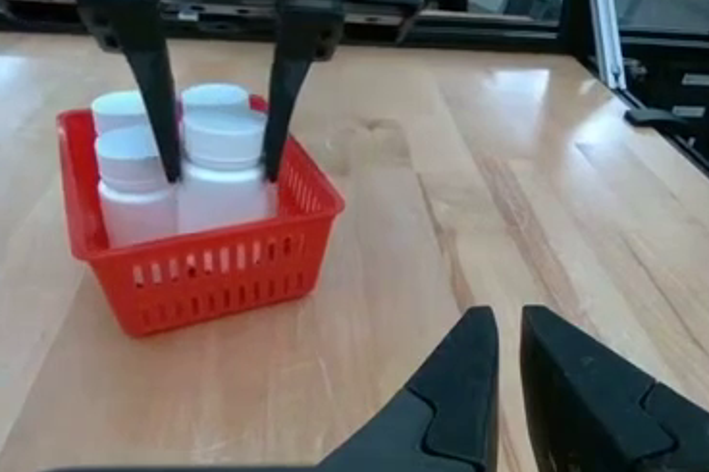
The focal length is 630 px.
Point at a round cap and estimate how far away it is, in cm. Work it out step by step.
Pixel: (224, 135)
Edges: (185, 137), (262, 137)
Size in pixels = 262 − 185 = 77 px
Real size ≈ 3.6 cm
Distance from the camera = focal length × real size ÷ size in pixels = 630 × 3.6 ÷ 77 = 29.5 cm
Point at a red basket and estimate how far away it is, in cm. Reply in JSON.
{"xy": [178, 280], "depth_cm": 26.9}
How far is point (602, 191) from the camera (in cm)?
46.0
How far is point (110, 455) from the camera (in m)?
0.230
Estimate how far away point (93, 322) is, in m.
0.286
